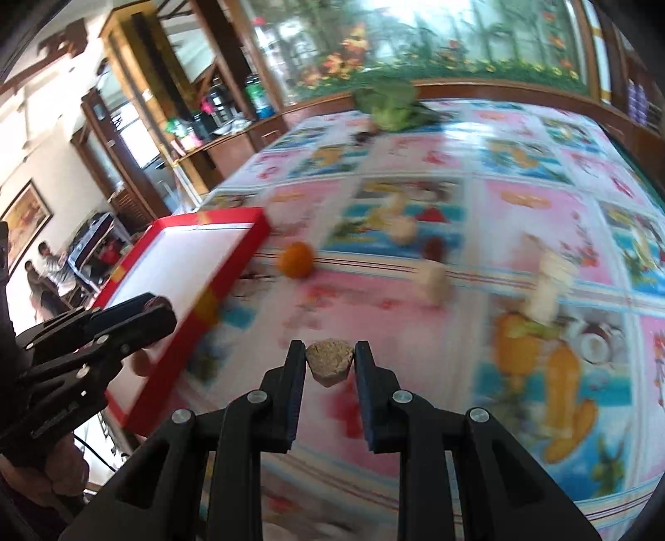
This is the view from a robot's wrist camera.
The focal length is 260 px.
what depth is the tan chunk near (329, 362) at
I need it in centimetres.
About 11.0cm.
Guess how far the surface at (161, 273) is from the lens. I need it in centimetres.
About 28.5cm.
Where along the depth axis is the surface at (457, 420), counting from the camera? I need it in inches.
About 2.6in.
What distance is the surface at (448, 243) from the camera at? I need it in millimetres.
About 180mm.
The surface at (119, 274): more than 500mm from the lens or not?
No.
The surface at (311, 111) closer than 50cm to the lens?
No.
